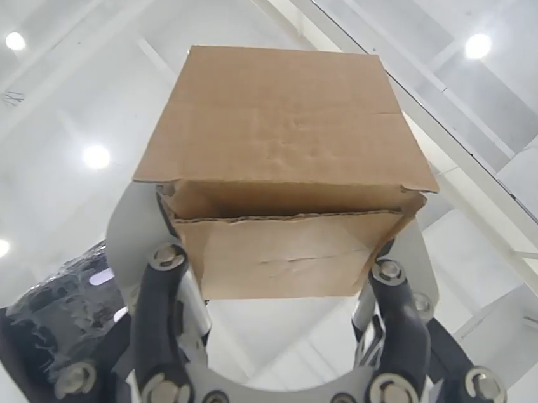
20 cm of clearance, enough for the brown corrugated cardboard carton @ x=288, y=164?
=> Yep.
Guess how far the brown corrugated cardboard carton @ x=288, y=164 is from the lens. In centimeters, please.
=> 8.4
